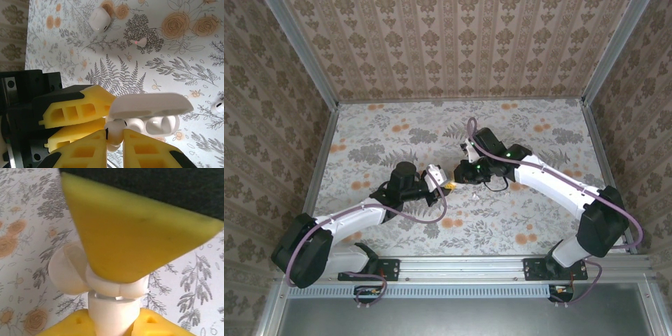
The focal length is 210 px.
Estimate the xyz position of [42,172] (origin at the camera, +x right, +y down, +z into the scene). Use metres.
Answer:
(-0.152, -0.175, 0.454)

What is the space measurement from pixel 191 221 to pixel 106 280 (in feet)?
0.129

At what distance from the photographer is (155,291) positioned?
0.254 metres

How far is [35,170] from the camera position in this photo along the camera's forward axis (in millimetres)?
460

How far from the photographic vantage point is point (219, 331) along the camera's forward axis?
21.9cm

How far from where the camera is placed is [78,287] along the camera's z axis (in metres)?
0.080

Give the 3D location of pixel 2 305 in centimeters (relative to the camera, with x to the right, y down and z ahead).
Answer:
(-13.4, 6.6, 25.8)

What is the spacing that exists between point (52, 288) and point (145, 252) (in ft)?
0.774

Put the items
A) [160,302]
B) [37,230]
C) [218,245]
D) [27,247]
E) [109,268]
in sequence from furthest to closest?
[37,230], [27,247], [218,245], [160,302], [109,268]

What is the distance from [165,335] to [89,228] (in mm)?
46

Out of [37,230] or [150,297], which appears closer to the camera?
[150,297]

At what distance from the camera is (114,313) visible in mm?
77

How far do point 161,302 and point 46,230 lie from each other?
8.15 inches

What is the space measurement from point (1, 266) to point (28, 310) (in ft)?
0.292

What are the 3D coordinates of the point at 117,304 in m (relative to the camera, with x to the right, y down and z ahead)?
(0.002, 0.018, 0.076)

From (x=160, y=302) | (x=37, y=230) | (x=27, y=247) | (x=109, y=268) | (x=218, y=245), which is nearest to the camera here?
(x=109, y=268)

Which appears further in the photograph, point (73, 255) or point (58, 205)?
point (58, 205)

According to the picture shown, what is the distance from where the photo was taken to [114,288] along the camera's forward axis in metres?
0.073

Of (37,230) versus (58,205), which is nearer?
(37,230)

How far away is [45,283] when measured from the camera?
274 millimetres

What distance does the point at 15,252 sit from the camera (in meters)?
0.312

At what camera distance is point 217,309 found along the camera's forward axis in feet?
0.768

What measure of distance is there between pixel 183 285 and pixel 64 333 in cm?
21.1
